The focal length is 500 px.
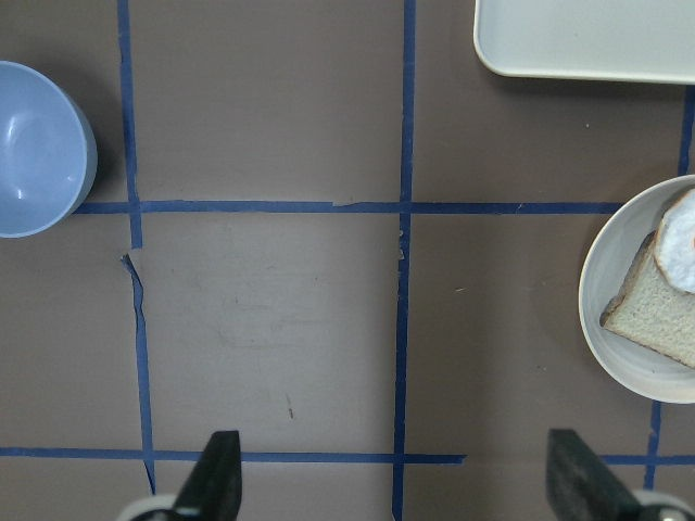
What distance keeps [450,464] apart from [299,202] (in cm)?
28.6

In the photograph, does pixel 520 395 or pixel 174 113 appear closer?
pixel 174 113

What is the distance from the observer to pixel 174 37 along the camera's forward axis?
42.4cm

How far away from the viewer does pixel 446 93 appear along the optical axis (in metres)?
0.429

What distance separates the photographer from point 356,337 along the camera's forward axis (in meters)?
0.463

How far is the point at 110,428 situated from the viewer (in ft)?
1.573

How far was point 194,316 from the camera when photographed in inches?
18.16

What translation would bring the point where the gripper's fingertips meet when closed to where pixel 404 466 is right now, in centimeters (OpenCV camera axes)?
(3.9, 13.8, 32.2)

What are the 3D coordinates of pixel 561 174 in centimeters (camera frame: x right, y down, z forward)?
(18.4, -7.7, 43.9)

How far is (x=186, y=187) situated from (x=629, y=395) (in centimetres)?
44.8

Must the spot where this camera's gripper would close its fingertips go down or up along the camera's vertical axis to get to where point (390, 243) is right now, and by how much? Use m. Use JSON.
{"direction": "up", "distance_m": 0.074}

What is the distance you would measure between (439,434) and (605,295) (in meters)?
0.197

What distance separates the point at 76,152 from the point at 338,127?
225 mm

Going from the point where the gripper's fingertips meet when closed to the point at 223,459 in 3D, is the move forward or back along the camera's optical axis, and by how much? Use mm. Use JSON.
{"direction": "back", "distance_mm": 32}

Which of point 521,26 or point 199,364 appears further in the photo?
point 199,364

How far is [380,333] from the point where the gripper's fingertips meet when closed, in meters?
0.303

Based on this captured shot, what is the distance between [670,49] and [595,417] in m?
0.331

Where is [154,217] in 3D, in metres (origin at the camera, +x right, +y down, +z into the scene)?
(-0.174, -0.040, 0.448)

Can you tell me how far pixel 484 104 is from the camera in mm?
430

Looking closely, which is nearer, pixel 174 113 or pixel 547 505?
pixel 174 113

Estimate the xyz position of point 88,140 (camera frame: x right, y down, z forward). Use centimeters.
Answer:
(-20.8, -9.7, 39.9)

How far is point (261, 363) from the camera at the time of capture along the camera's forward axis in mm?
468

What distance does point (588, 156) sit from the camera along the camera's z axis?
43.6 cm

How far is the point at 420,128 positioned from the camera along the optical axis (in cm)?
43.4

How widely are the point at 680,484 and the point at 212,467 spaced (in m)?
0.529
